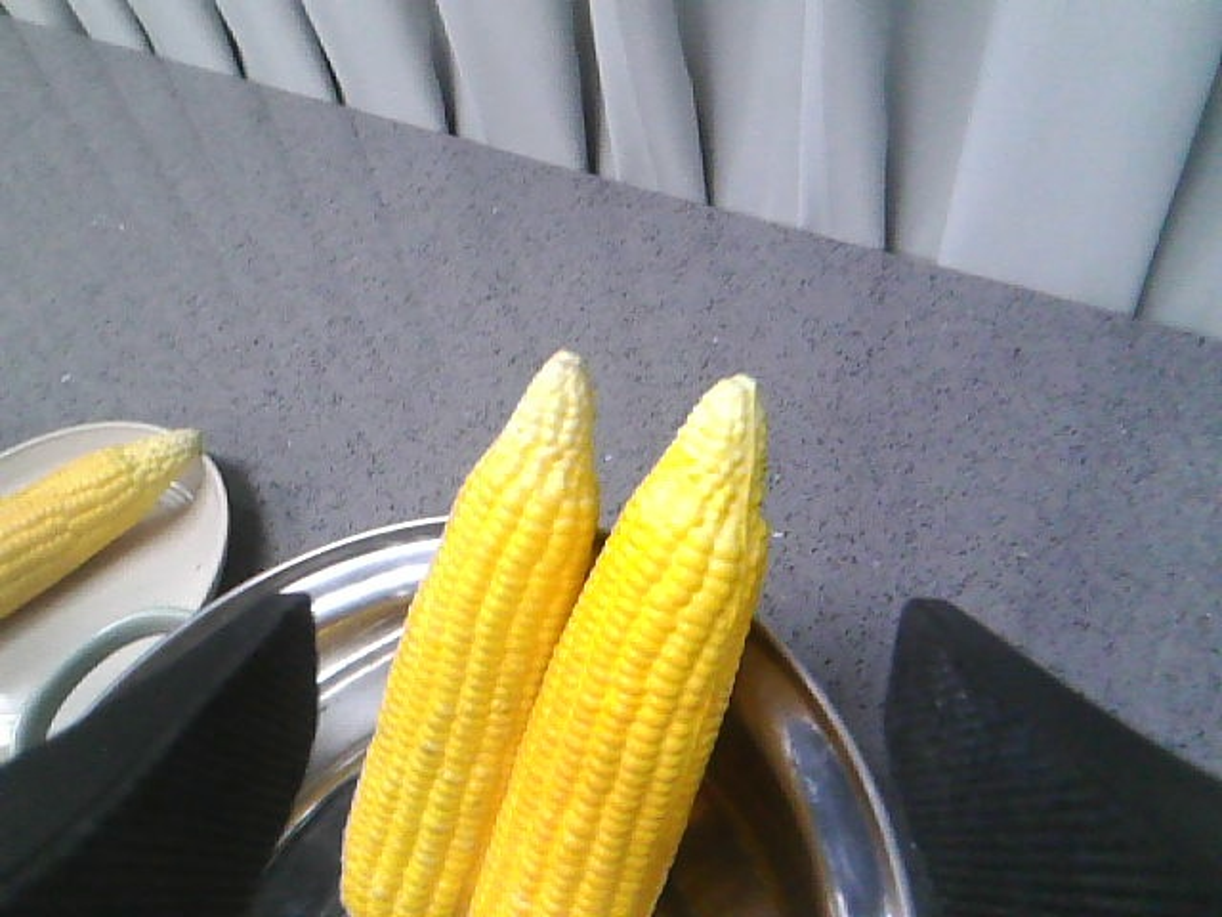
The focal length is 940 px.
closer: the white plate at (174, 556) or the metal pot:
the metal pot
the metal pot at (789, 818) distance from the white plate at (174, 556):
13.7 in
